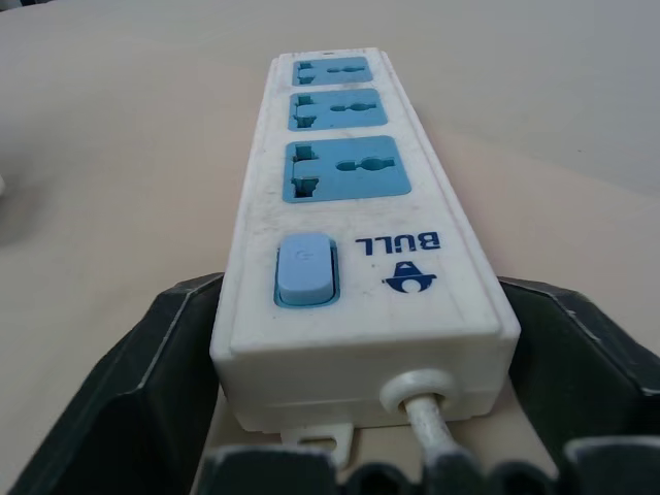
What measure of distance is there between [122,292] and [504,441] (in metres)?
0.112

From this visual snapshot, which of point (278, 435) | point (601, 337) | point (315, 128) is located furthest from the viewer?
point (315, 128)

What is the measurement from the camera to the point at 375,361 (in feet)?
0.237

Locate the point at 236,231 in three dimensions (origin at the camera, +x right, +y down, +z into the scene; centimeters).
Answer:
(-2.0, -0.4, 9.3)

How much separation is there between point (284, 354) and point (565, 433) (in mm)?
51

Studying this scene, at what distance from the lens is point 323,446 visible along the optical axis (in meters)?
0.085

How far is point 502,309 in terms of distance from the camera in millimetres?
71

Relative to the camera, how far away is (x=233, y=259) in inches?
3.37

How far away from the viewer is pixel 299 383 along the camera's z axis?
0.074 metres

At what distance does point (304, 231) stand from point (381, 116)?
6.1cm

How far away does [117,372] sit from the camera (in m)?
0.060

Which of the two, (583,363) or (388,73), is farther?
(388,73)

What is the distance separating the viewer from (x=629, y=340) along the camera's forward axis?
0.207ft

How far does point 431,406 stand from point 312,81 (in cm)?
12.5

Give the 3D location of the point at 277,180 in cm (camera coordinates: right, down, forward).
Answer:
(-1.2, -1.7, 10.5)

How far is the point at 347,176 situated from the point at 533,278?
0.202ft

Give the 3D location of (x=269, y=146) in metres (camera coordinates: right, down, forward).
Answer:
(-0.016, -0.029, 0.120)

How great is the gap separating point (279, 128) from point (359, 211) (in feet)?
0.166

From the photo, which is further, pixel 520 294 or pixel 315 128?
pixel 315 128

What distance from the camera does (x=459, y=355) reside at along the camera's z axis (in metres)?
0.071

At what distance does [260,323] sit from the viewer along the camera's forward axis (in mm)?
72

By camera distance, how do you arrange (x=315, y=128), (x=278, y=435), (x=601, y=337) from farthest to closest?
(x=315, y=128) → (x=278, y=435) → (x=601, y=337)
